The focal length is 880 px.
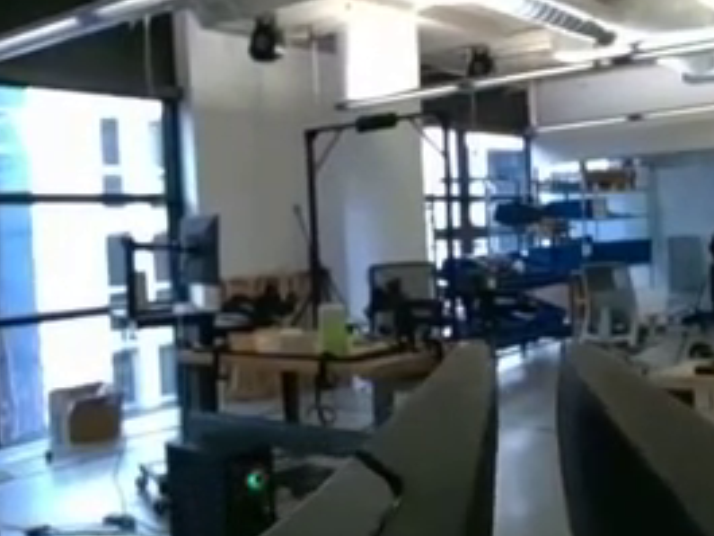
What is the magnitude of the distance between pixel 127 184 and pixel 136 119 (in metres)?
0.429

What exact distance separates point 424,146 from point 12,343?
2731mm

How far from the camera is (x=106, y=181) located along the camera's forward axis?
18.864 feet

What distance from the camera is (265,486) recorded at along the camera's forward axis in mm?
3996

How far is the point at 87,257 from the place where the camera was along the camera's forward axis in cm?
565.5

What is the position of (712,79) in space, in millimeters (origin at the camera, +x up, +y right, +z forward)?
(1145, 2156, 5097)

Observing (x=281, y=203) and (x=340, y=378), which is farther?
(x=281, y=203)

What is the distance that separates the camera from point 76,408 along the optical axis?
5240 millimetres

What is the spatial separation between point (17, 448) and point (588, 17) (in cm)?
416.3

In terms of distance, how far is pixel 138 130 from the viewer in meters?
5.874

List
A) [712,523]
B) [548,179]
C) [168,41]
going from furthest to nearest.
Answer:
[168,41] → [548,179] → [712,523]

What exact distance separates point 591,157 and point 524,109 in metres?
0.537

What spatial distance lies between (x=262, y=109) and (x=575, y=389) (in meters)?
5.775

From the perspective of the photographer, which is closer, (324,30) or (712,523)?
(712,523)

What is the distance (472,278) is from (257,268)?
54.08 inches

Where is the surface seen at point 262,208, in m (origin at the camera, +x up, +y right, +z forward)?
(0.380, -0.585, 5.687)

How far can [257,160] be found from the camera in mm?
5706

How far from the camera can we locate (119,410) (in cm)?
542.0

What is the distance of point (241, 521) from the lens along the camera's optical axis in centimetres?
389.7

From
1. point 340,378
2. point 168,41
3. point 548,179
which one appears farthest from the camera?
point 168,41

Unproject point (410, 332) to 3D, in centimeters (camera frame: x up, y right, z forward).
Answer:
(-31.2, 26.9, 427.9)

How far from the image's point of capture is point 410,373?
3.841 meters
